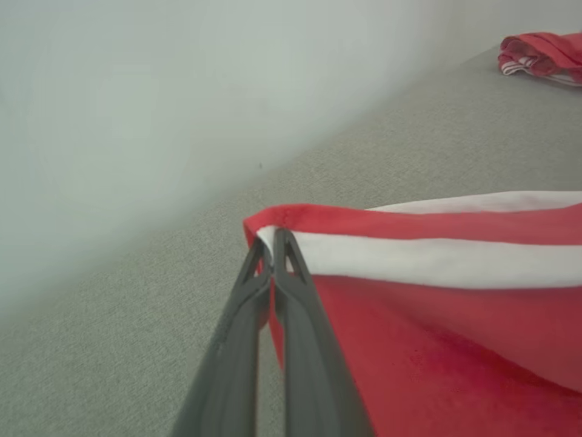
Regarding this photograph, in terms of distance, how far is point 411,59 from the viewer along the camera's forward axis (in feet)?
2.02

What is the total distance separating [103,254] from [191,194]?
156 millimetres

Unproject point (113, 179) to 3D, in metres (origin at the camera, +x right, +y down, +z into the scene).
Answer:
(-0.233, -0.052, 0.370)

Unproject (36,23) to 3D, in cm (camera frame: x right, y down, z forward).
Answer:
(-24.1, -18.7, 25.6)

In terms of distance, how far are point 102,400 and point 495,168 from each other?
38.2 cm

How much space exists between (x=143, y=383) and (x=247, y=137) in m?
0.37

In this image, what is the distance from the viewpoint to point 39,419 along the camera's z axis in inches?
6.67

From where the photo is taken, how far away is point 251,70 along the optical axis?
16.42 inches

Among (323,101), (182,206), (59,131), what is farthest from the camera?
(323,101)

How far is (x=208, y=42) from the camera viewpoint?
36.3cm

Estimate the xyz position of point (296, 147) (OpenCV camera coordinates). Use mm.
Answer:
(9, -129, 542)

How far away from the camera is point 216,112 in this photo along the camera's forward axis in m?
0.41

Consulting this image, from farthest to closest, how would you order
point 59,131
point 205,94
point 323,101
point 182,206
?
point 323,101 → point 182,206 → point 205,94 → point 59,131

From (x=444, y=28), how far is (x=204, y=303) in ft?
2.34

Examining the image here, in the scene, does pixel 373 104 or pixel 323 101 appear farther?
pixel 373 104

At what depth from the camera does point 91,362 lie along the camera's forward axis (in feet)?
0.64

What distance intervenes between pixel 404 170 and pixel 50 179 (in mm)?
401

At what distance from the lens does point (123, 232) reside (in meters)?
0.41

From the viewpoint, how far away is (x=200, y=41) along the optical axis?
356 mm

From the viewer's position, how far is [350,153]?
13.78 inches

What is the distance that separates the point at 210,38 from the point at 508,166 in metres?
0.36

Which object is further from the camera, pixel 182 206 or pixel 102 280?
pixel 182 206
